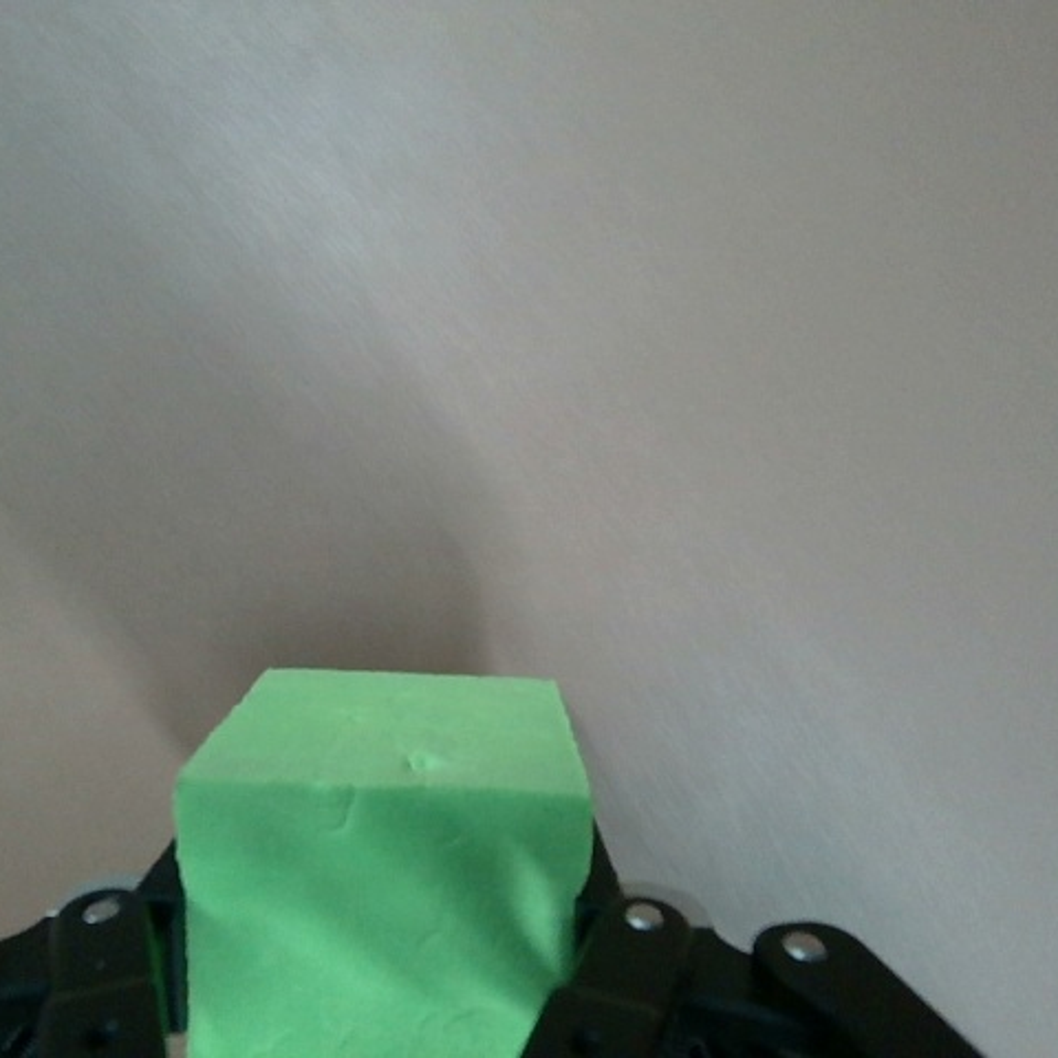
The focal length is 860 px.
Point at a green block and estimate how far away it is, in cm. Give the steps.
Location: (386, 827)
Endpoints: (179, 864), (587, 864)
Size in the image = 587 - 179 = 408 px
Real size ≈ 5.7 cm
Depth = focal length · real size / size in the image = 860 · 5.7 / 408 = 12.0 cm
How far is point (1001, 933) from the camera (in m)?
0.215
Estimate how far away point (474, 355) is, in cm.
20.2
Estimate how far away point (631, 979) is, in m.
0.099
